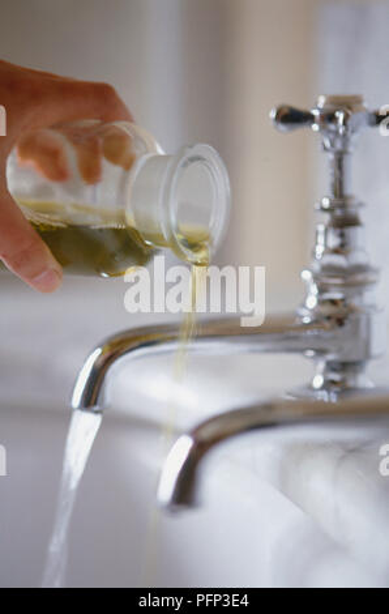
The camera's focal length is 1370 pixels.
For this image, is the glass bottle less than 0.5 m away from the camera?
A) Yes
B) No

B

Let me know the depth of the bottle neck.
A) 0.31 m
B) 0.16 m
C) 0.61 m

C

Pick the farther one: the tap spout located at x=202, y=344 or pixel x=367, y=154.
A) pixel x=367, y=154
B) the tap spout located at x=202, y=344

A

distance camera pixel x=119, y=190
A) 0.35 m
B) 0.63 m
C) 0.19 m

B

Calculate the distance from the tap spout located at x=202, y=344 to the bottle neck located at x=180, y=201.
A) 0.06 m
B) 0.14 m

A

